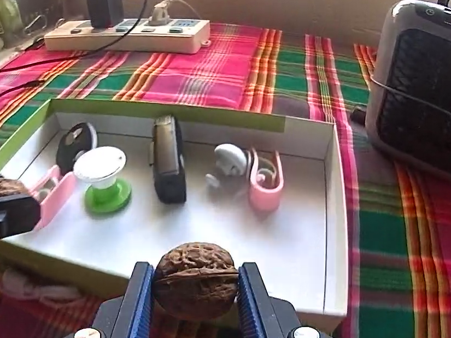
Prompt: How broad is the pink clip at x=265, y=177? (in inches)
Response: Roughly 0.9 in.

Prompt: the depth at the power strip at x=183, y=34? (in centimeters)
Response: It's roughly 39.6 cm from the lens.

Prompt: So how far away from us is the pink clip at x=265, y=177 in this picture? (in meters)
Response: Estimated at 0.220 m.

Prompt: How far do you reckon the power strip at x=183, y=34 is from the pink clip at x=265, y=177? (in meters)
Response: Best guess: 0.264 m.

